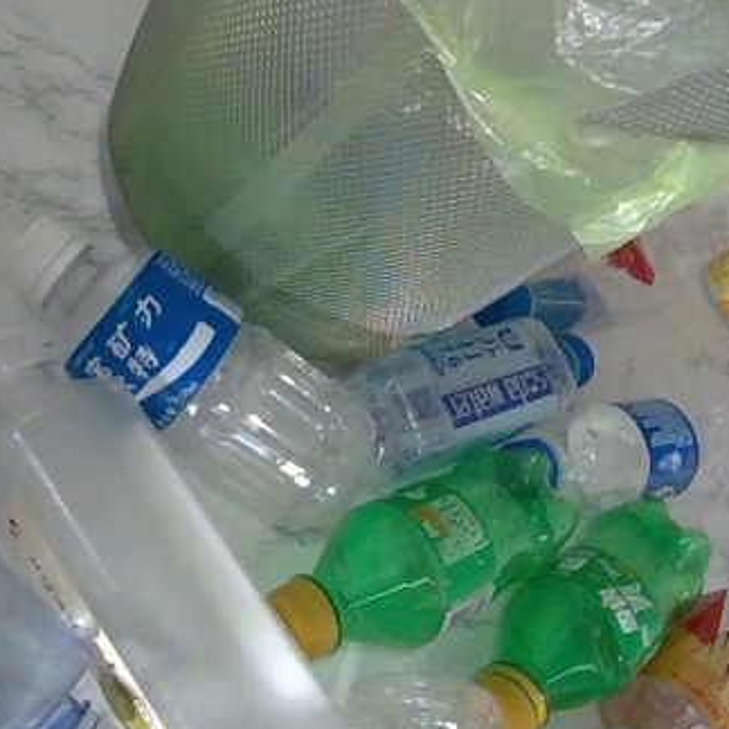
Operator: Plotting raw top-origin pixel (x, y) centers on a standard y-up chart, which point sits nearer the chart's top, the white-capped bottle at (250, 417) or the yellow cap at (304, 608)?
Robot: the yellow cap
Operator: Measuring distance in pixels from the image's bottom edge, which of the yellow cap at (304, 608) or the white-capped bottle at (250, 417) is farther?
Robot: the white-capped bottle
